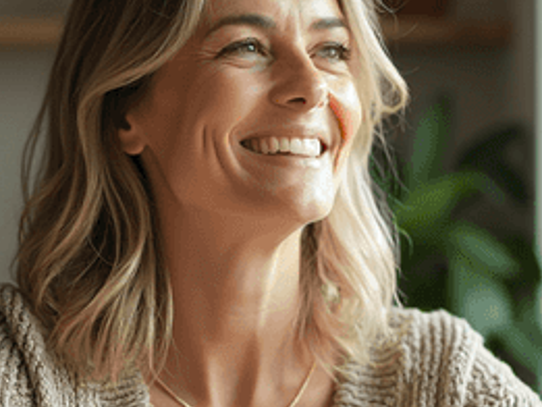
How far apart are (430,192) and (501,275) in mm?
232

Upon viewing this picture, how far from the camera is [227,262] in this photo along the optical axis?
1.66 m

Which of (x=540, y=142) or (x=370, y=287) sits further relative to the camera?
(x=540, y=142)

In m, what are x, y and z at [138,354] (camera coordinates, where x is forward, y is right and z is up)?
(1.63, -0.15, -0.17)

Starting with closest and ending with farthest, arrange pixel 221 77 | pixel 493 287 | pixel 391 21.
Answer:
pixel 221 77
pixel 493 287
pixel 391 21

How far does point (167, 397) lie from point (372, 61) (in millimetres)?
457

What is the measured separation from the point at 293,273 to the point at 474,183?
1409 millimetres

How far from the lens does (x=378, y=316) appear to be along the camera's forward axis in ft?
5.57

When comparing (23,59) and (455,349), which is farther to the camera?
(23,59)

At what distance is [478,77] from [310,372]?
215 cm

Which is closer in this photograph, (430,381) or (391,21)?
(430,381)

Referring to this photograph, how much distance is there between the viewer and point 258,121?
159 centimetres

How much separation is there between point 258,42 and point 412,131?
6.45 ft

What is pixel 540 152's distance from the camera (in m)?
3.17

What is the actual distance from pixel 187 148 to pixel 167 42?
4.6 inches

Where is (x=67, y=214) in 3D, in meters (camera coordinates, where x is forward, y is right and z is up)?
(1.71, -0.23, -0.01)

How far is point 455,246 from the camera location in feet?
9.84

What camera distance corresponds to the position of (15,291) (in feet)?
5.35

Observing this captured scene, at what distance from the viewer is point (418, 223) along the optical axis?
3050 mm

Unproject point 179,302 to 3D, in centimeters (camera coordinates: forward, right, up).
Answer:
(170, -11, -11)

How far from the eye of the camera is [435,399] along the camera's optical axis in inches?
63.0

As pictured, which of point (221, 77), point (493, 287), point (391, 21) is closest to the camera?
point (221, 77)

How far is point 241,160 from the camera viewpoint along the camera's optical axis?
1.59 m
